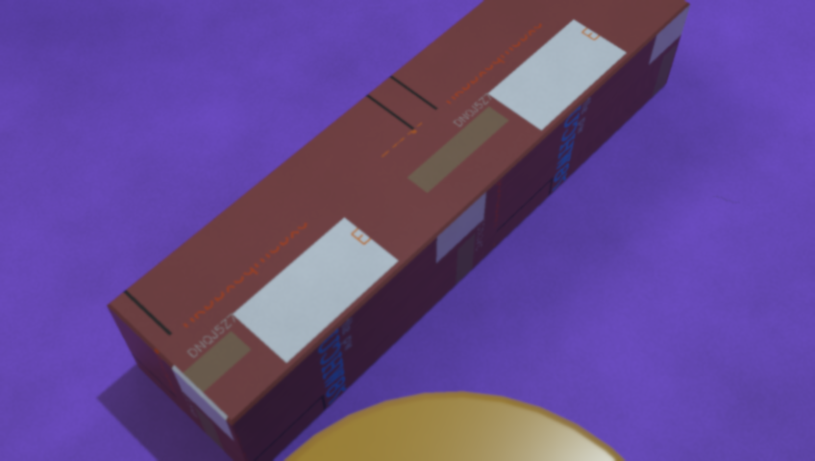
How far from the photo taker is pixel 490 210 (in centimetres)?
29.6

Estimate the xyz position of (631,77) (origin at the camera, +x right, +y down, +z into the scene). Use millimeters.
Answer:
(69, -47, 321)

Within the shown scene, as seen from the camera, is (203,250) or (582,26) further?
(582,26)

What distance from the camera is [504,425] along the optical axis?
0.168 m

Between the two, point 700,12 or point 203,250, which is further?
point 700,12

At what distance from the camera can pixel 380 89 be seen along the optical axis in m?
0.304

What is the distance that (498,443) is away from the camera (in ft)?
0.547

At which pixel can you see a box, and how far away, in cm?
(387, 212), 28.0 cm

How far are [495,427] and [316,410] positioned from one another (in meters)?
0.125

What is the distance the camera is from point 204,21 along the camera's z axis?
37.2 cm

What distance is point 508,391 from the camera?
293 mm

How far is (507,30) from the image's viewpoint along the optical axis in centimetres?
31.6

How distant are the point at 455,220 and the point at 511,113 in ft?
0.131

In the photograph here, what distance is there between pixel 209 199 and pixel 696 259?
0.152 m

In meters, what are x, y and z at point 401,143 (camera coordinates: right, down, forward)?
(-0.002, -0.024, 0.293)

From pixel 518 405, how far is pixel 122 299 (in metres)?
0.132

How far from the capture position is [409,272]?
27.7 centimetres

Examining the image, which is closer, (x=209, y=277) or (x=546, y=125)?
(x=209, y=277)
